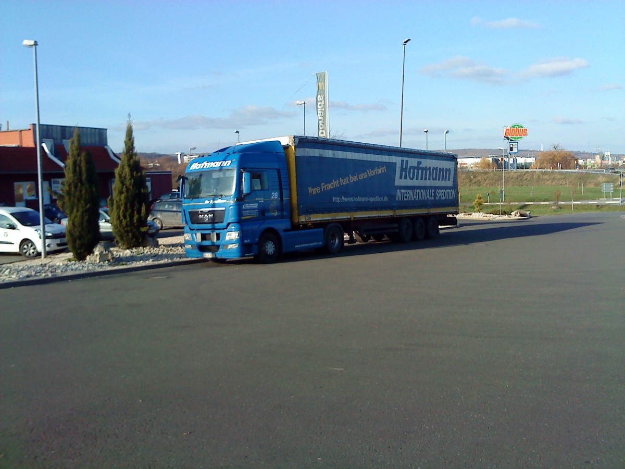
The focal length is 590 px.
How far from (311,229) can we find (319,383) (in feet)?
44.2

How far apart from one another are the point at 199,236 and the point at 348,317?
352 inches

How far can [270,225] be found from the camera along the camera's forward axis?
58.9 ft

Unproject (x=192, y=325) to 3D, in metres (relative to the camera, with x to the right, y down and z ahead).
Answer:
(-1.86, 1.42, 9.20)

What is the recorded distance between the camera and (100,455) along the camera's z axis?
458cm

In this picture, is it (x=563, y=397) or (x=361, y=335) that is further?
(x=361, y=335)

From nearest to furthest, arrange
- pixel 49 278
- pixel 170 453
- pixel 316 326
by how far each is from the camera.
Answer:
pixel 170 453
pixel 316 326
pixel 49 278

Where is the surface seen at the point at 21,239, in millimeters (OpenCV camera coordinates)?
(-9944, 169, 20172)

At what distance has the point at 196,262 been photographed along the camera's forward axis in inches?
731

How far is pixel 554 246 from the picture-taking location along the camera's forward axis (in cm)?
2183

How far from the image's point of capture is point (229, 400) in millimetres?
5754

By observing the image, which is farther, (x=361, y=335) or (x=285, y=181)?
(x=285, y=181)

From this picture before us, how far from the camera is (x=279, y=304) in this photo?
10.9 m

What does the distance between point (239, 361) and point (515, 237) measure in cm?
2205

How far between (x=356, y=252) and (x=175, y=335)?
42.0ft

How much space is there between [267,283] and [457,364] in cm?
731

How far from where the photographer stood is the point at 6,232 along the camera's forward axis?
20.4 m

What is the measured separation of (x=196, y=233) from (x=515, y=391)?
12975mm

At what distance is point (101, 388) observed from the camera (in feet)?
20.4

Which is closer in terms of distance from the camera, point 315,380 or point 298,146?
point 315,380

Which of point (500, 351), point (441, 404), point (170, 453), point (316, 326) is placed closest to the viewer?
point (170, 453)

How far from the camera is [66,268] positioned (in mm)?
16172

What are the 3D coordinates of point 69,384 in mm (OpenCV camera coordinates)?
(-2619, 1616, 6359)
